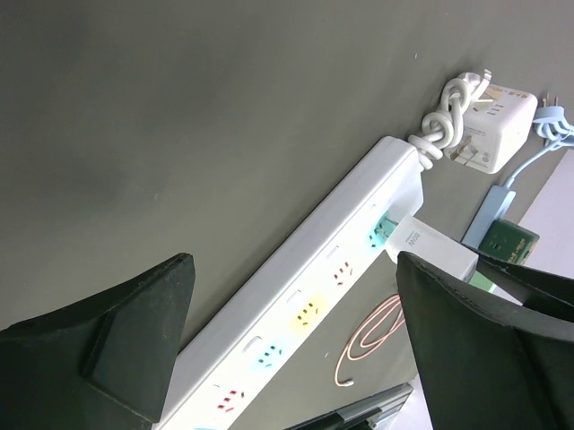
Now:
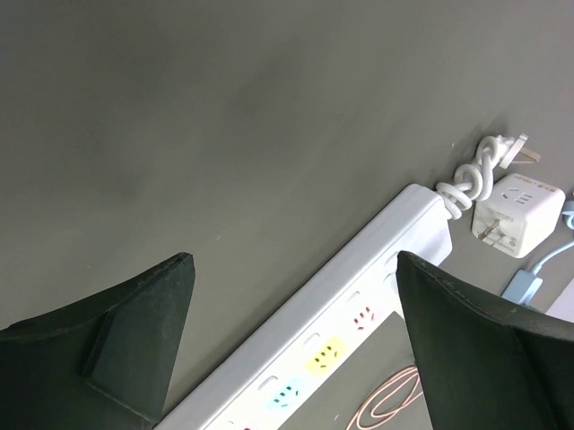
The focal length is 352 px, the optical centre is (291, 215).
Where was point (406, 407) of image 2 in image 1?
[393, 333]
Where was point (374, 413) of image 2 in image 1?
[363, 343]
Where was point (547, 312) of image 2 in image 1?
[519, 222]
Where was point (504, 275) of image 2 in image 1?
[478, 193]
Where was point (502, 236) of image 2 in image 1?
[475, 152]
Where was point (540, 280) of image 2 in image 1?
[513, 193]
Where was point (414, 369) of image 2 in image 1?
[398, 298]
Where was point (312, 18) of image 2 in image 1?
out of view
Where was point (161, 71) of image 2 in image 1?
out of view
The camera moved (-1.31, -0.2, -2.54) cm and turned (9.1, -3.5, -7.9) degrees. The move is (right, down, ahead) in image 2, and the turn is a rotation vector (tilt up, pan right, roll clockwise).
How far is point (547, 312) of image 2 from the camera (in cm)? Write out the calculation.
Same point in image 1: (519, 222)
Lens distortion: small
Without the rotation = (519, 222) rotated by (-9.1, 3.5, 7.9) degrees = (549, 315)
Disparity in y = 315 - 312 = 3 px, too small to triangulate
Depth ≈ 81.4 cm
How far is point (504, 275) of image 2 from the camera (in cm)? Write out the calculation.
Same point in image 1: (478, 193)
Lens distortion: small
Without the rotation = (478, 193) rotated by (-9.1, 3.5, 7.9) degrees = (506, 278)
Disparity in y = 278 - 275 = 3 px, too small to triangulate
Depth ≈ 51.0 cm
